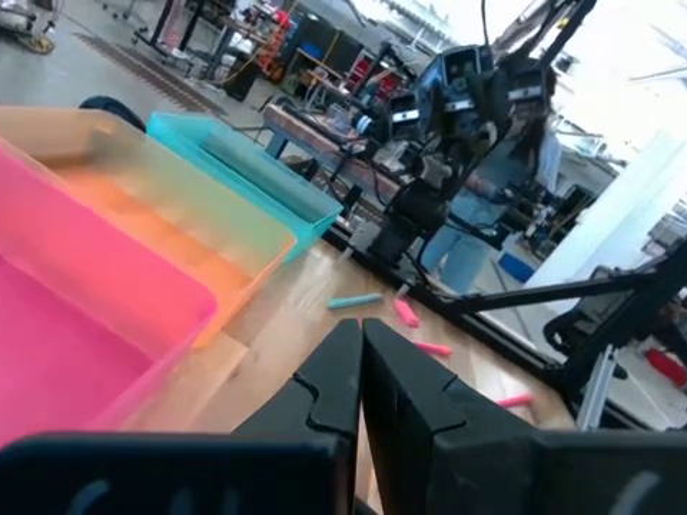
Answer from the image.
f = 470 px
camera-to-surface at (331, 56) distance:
4.508 m
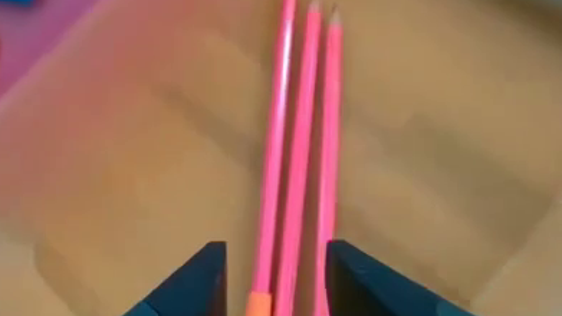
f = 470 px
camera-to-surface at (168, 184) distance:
0.221 m
